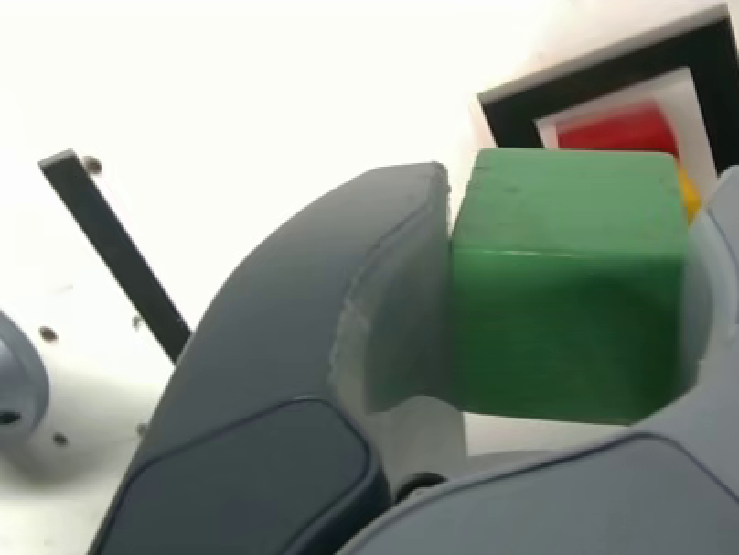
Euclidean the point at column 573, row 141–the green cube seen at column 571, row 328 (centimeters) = 17
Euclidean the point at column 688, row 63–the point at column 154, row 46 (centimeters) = 21
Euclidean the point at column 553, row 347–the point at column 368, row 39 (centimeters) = 19
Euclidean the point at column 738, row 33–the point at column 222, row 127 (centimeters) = 21
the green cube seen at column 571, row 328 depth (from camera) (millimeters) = 112
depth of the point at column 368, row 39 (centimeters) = 27
